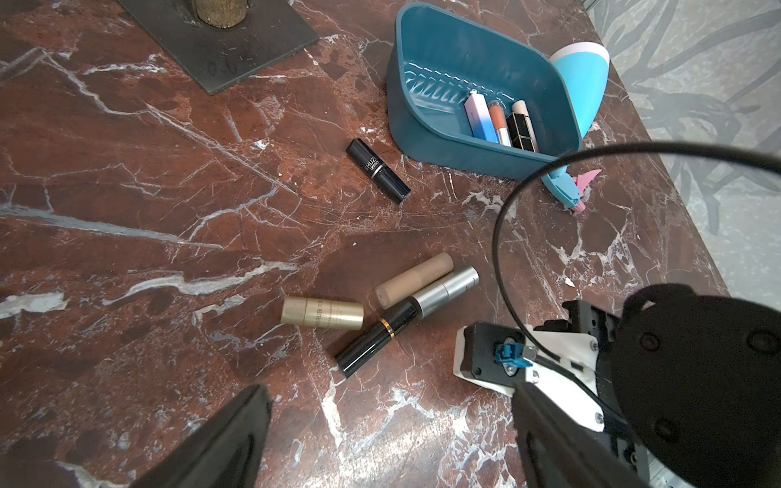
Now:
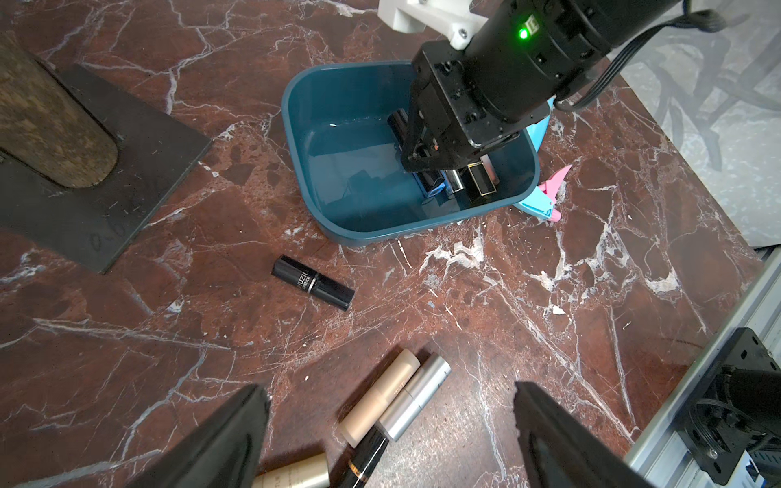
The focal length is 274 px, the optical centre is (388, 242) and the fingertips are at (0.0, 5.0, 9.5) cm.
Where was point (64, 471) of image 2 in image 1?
[140, 228]
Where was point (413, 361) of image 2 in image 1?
[450, 262]
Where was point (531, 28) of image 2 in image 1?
out of view
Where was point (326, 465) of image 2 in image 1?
[363, 311]
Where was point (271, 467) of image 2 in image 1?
[312, 296]
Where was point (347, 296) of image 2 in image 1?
[405, 191]
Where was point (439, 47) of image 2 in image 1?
out of view
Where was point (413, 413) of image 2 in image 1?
[444, 301]
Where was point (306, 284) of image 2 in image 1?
[373, 167]
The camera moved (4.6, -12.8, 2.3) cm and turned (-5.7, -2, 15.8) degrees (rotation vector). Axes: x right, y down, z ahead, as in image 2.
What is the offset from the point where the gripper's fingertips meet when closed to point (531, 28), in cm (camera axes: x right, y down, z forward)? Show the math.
In image 1: out of view, so can't triangulate
Depth: about 13.2 cm
Right of the camera: about 6.9 cm
Down from the camera: about -9.7 cm
Offset = (right, down, depth) - fingertips = (6.9, -9.7, 13.2) - (0.0, 5.0, 9.5) = (6.9, -14.7, 3.7) cm
Would closing now pinch that exact spot? no
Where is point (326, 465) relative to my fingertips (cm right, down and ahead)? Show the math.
In image 1: (363, 311)
Lens distortion: small
With the camera's turn undone = (363, 311) rotated by (5.7, 2, -15.8) degrees = (389, 286)
Shift in y = 286 - 465 = -179 px
Pixels from centre = 286 - 242 = 44 px
Depth = (focal length * move down - pixels from centre * move ahead) / shift = (274 * (-12.8) - 44 * 2.3) / (-179) = (-3507.2 - 101.2) / (-179) = -3608.4 / (-179) = 20.2 cm
Right of the camera: about -4.6 cm
Down from the camera: about 15.4 cm
Offset = (right, down, depth) - fingertips = (-4.6, 15.4, 20.2) - (0.0, 5.0, 9.5) = (-4.6, 10.4, 10.7) cm
Would closing now pinch that exact spot? no
